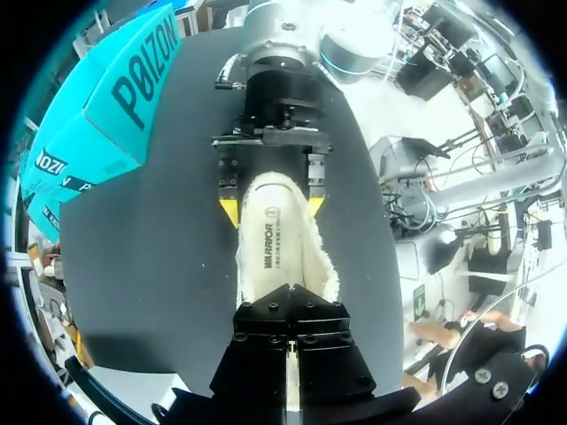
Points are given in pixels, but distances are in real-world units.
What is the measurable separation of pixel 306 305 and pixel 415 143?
0.998 metres

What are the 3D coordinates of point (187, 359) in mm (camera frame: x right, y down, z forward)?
(-158, 206, 188)

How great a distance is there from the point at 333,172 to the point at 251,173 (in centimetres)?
11.8

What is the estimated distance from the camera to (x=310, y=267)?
0.197 metres

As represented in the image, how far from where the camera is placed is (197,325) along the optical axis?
20.1 centimetres

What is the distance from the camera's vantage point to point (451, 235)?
2.779 ft

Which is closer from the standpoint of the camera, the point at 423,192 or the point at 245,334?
the point at 245,334

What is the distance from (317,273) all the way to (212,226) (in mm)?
143

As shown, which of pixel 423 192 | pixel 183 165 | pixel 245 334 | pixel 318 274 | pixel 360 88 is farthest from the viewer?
pixel 360 88

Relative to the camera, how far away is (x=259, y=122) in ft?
0.543

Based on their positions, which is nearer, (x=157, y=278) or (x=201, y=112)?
(x=157, y=278)

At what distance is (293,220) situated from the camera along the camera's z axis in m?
0.215

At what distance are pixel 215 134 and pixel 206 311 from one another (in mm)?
250

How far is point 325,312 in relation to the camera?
0.271ft

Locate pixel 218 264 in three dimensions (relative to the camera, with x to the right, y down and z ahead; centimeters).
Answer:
(-9.5, 5.5, 22.0)

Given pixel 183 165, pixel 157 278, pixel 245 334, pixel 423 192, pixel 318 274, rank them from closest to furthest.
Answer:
pixel 245 334
pixel 318 274
pixel 157 278
pixel 183 165
pixel 423 192

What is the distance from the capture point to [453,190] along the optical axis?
674 mm

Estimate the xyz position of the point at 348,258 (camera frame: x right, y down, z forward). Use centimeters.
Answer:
(7.7, 5.4, 25.2)

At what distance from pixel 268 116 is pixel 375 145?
96.9 centimetres

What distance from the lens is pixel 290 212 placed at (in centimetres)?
21.4

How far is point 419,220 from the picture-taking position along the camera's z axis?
2.739 feet

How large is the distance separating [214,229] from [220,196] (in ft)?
0.192

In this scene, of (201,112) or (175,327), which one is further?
(201,112)
